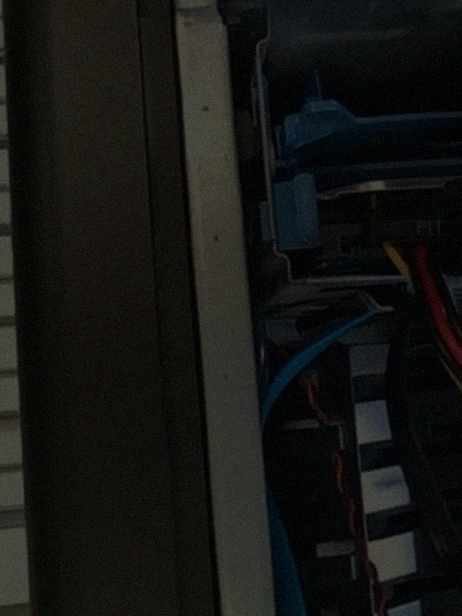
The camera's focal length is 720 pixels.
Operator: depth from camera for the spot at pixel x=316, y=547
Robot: 8.3 inches
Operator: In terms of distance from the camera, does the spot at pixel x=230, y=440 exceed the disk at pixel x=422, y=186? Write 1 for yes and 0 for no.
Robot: 0
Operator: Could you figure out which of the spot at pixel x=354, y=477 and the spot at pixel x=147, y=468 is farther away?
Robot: the spot at pixel x=354, y=477
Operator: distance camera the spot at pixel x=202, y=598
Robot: 5.7 inches
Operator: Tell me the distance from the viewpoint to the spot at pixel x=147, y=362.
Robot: 5.8 inches
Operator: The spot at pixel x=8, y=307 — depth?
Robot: 12.6 inches
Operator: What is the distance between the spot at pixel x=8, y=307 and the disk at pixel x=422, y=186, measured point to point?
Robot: 8.0 inches
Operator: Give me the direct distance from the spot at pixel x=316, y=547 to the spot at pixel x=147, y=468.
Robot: 3.4 inches
